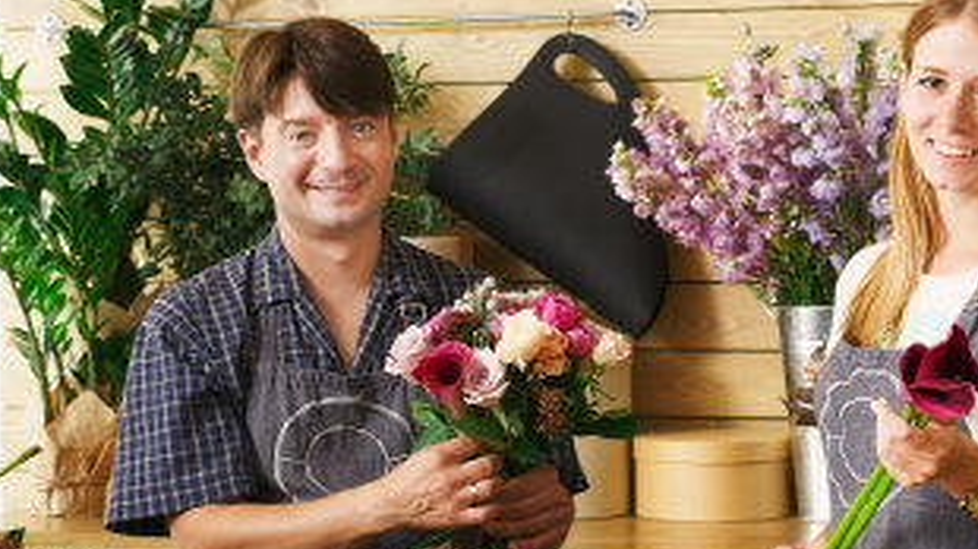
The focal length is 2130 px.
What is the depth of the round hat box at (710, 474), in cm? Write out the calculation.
Opposite edges: (632, 479), (790, 475)
True span ≈ 28.8 cm
Span in the image = sqrt((790 - 632)^2 + (479 - 475)^2) = 158 px
Distance from the camera = focal length * true span / span in the image = 2130 * 28.8 / 158 = 388.3 cm
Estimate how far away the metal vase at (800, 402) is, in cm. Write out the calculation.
Opposite edges: (802, 305), (802, 523)
True span ≈ 39.2 cm
Span in the image = 523 - 305 = 218 px
Distance from the camera = focal length * true span / span in the image = 2130 * 39.2 / 218 = 383.0 cm
